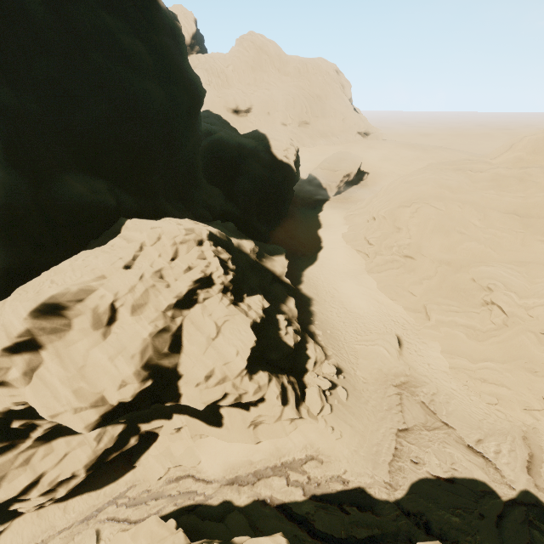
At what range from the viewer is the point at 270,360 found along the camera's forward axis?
16.9 m

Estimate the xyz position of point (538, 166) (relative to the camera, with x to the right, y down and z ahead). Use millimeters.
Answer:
(22334, -8869, 22797)

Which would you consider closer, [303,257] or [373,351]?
[373,351]

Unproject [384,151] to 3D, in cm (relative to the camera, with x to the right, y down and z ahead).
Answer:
(2514, -2685, 6072)

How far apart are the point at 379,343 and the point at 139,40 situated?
33.0 m

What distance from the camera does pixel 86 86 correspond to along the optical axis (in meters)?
21.2

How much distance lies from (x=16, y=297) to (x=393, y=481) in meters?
20.6

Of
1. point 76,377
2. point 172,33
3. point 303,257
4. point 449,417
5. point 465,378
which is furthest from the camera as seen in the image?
point 303,257

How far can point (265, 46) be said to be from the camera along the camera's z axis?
238 feet

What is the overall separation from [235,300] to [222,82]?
77151 mm

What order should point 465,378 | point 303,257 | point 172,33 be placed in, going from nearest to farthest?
point 465,378 → point 172,33 → point 303,257

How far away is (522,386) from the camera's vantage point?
710 inches

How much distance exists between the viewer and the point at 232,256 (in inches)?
754

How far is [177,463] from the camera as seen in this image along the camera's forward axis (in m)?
15.9

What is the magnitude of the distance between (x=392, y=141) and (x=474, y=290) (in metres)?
59.9

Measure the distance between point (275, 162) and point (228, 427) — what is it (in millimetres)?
32941

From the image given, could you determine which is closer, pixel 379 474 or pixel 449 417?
pixel 379 474

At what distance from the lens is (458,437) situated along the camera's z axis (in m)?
16.8

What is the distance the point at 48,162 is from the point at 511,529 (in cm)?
3508

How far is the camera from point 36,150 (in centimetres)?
1950

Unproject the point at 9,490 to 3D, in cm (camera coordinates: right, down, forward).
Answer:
(-1178, 979, 1222)

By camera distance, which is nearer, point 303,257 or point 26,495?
point 26,495

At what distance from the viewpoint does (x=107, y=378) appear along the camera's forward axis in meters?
10.6
